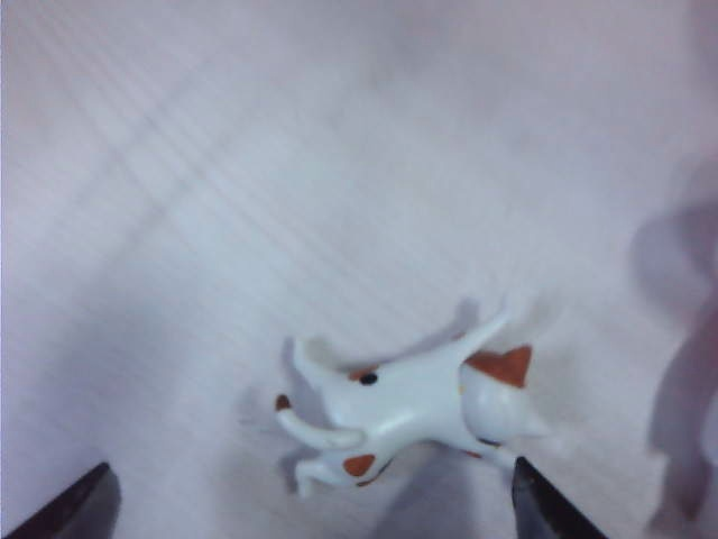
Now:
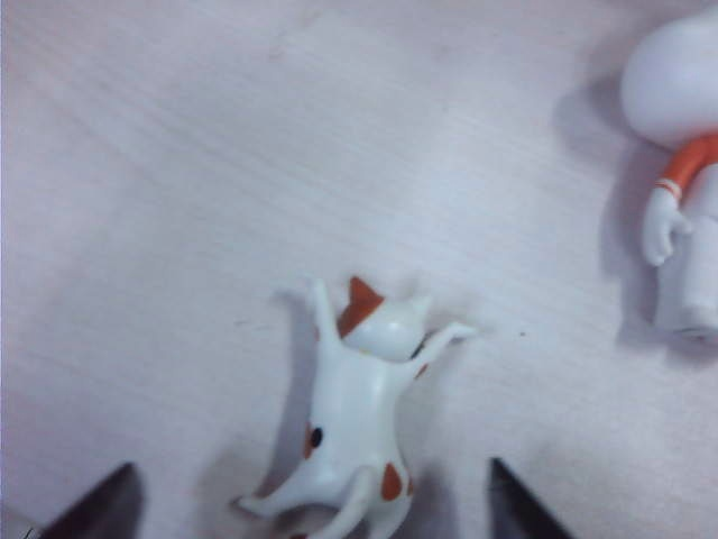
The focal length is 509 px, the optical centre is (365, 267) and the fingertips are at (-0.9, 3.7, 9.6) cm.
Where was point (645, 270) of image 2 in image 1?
[698, 460]
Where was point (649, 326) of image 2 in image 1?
[686, 520]
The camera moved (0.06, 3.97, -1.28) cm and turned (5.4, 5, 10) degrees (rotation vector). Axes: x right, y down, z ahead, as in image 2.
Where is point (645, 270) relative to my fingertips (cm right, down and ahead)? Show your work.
Same point in image 1: (698, 460)
Lens distortion: small
With the camera's turn undone = (698, 460) rotated by (-5.4, -5, -10) degrees = (679, 448)
Disparity in y = 448 - 270 = 178 px
Pixels from centre = 448 - 267 = 181 px
Depth = (focal length · move down - pixels from centre · move ahead) / disparity = (509 · 3.97 - 181 · (-1.28)) / 178 = (2020.73 - (-231.68)) / 178 = 2252.41 / 178 = 12.7 cm
Right of the camera = (x - centre x) · depth / focal length = (645 - 365) · 12.7 / 509 = 7.0 cm
Down from the camera = (y - centre y) · depth / focal length = (270 - 267) · 12.7 / 509 = 0.1 cm
Offset = (right, down, depth) - fingertips = (7.0, 0.1, 12.7) - (-0.9, 3.7, 9.6) = (7.9, -3.6, 3.1) cm
Between the fingers? no
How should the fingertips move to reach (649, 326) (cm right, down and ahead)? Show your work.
Same point in image 1: (686, 520)
Lens distortion: small
With the camera's turn undone = (686, 520) rotated by (-5.4, -5, -10) degrees = (682, 510)
Disparity in y = 510 - 326 = 184 px
Pixels from centre = 510 - 267 = 243 px
Depth = (focal length · move down - pixels from centre · move ahead) / disparity = (509 · 3.97 - 243 · (-1.28)) / 184 = (2020.73 - (-311.04)) / 184 = 2331.77 / 184 = 12.7 cm
Right of the camera = (x - centre x) · depth / focal length = (649 - 365) · 12.7 / 509 = 7.1 cm
Down from the camera = (y - centre y) · depth / focal length = (326 - 267) · 12.7 / 509 = 1.5 cm
Offset = (right, down, depth) - fingertips = (7.1, 1.5, 12.7) - (-0.9, 3.7, 9.6) = (8.0, -2.2, 3.1) cm
Between the fingers? no
